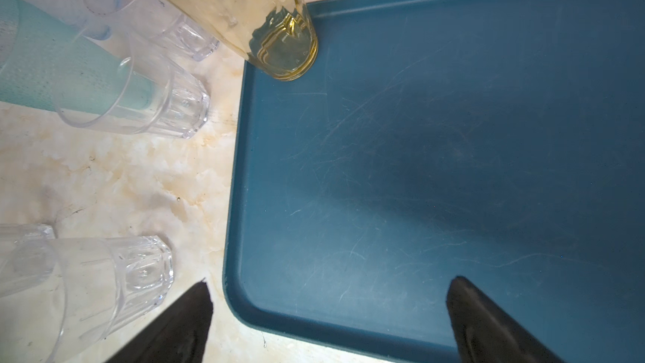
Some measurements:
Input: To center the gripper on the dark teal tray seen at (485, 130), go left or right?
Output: That's right.
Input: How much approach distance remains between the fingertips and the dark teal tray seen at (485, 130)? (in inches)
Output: 4.3 inches from the fingertips.
